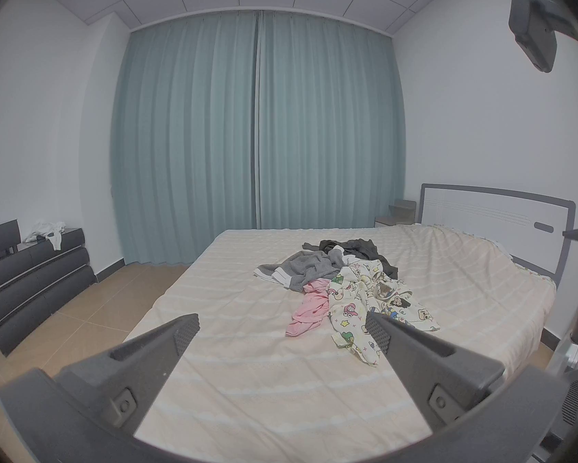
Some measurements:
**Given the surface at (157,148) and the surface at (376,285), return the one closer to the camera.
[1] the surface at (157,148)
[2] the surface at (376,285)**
2

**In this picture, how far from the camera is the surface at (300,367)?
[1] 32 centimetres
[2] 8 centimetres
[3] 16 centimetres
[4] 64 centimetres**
1

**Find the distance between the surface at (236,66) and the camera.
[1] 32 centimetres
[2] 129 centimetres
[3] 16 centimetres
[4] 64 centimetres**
2

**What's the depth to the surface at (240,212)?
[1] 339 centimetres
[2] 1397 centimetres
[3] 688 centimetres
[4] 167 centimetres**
4

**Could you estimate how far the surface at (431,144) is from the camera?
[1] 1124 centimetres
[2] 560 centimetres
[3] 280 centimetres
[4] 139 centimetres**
4

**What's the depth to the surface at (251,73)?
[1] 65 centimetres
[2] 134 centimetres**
2

